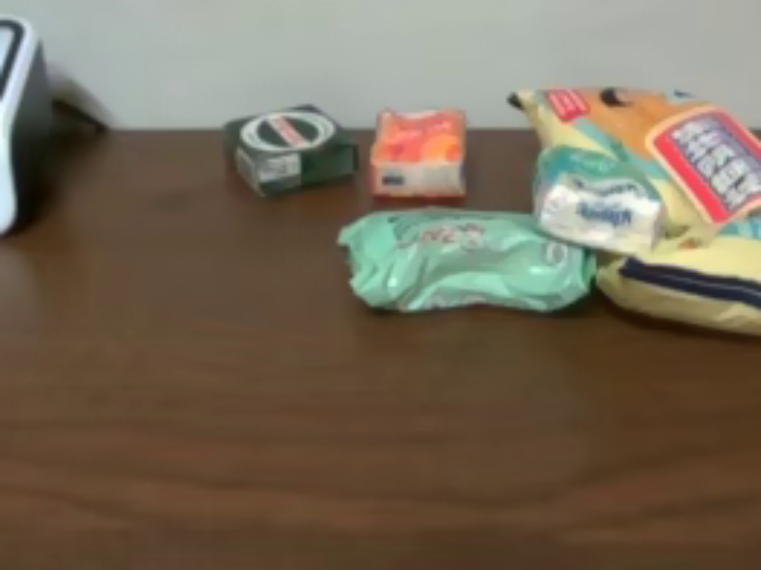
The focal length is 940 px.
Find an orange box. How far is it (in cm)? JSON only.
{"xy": [421, 146], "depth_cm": 50.5}
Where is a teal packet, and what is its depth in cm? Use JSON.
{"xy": [438, 258], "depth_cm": 41.3}
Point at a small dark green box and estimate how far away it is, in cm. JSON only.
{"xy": [290, 149], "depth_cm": 52.0}
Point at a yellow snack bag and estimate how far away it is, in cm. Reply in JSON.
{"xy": [753, 270], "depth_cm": 37.4}
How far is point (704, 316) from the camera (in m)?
0.390
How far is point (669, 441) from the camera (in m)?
0.352
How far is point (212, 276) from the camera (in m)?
0.462
